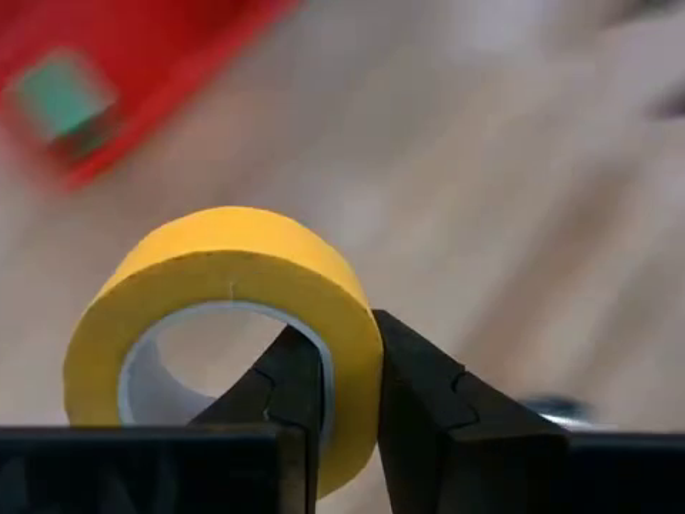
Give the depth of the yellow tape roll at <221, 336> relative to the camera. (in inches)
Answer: approx. 8.0 inches
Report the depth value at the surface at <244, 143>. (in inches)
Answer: approx. 8.3 inches
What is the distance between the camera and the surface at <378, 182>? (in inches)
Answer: approx. 9.3 inches
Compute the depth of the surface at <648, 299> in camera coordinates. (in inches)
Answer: approx. 11.7 inches
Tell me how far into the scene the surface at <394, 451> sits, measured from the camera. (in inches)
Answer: approx. 3.2 inches
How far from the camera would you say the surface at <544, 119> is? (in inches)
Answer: approx. 10.9 inches
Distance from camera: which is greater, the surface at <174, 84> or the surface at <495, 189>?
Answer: the surface at <495, 189>
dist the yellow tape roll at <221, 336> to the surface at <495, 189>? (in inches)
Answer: approx. 6.5 inches
